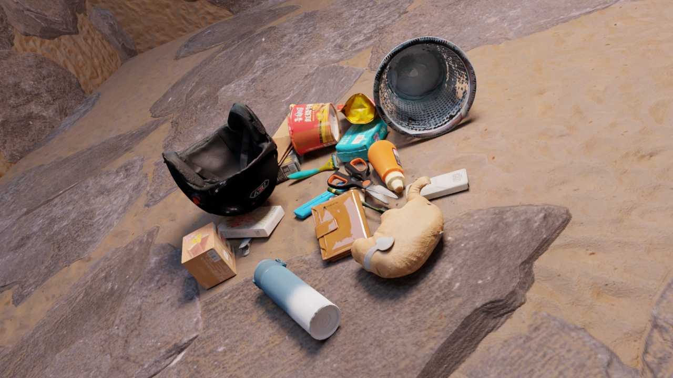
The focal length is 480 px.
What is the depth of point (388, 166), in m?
1.011
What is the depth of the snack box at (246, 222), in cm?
113.8
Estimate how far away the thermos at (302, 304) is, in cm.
87.2
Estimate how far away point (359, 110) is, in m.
1.206
